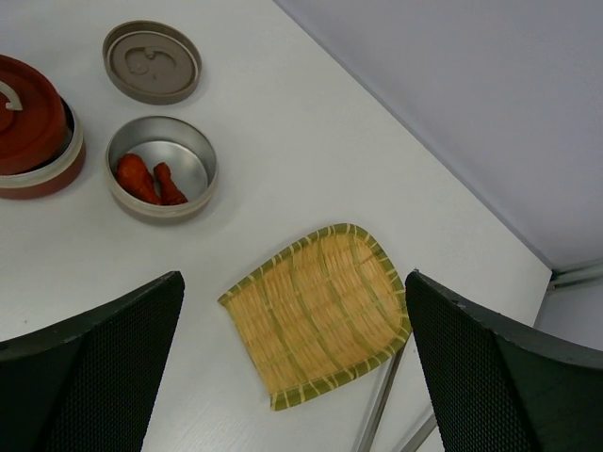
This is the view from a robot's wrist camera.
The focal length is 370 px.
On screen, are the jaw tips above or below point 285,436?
Above.
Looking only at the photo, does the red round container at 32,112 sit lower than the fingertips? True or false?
False.
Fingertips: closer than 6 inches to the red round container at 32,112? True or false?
False.
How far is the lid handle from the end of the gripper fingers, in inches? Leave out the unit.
12.5
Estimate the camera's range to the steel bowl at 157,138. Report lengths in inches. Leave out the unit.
16.6
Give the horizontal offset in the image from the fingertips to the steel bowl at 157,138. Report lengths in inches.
left 6.3
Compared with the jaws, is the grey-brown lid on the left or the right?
left
